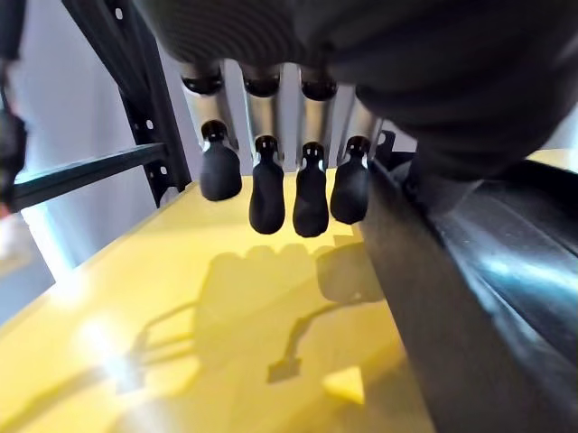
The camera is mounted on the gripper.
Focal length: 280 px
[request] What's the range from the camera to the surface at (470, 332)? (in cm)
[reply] 6.4
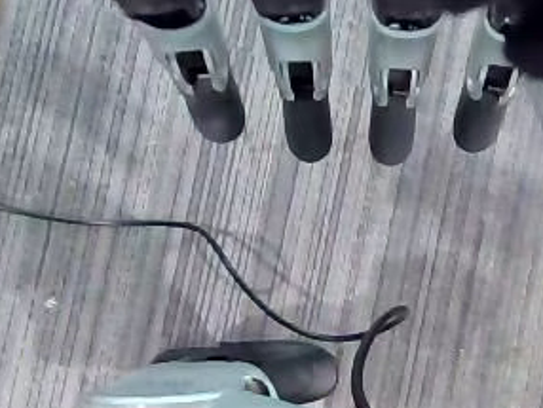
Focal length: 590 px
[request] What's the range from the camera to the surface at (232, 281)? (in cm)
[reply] 61.4
